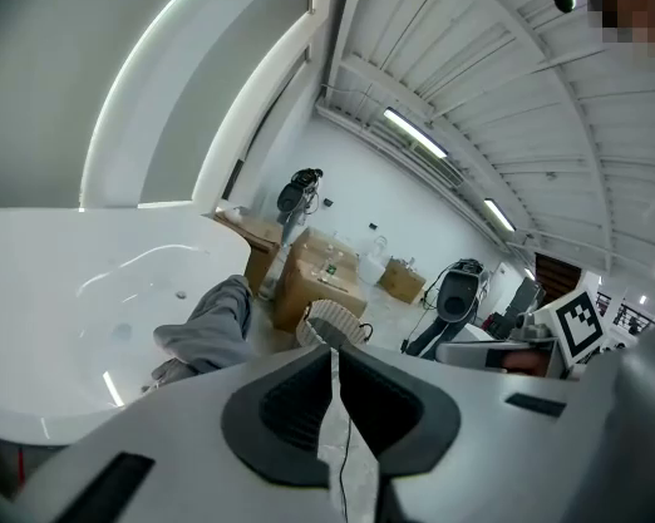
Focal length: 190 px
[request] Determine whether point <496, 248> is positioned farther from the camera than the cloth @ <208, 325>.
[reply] yes
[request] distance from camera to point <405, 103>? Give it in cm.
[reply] roughly 192.0 cm
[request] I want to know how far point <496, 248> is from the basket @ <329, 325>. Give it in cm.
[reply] roughly 579.7 cm
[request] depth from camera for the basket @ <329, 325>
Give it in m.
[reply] roughly 1.183 m
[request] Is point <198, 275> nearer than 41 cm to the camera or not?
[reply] no
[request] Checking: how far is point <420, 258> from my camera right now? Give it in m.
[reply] roughly 4.240 m
